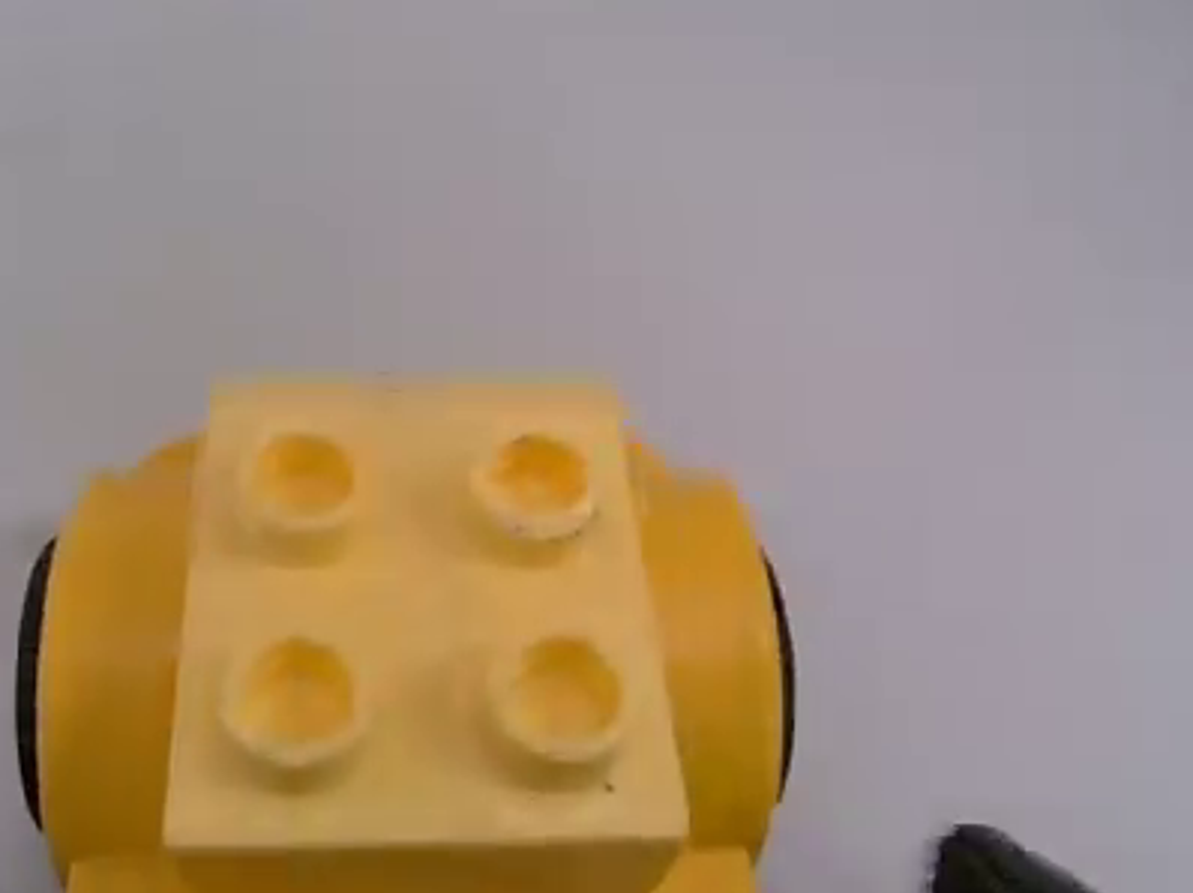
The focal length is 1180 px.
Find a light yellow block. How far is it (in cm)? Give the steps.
Location: (424, 744)
Edges: (181, 660), (660, 660)
Span in the image = 660 − 181 = 479 px
Actual span ≈ 3.1 cm
Depth = focal length × actual span ÷ span in the image = 1180 × 3.1 ÷ 479 = 7.6 cm
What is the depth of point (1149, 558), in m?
0.136
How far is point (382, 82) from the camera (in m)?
0.184
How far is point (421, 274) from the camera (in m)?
0.157
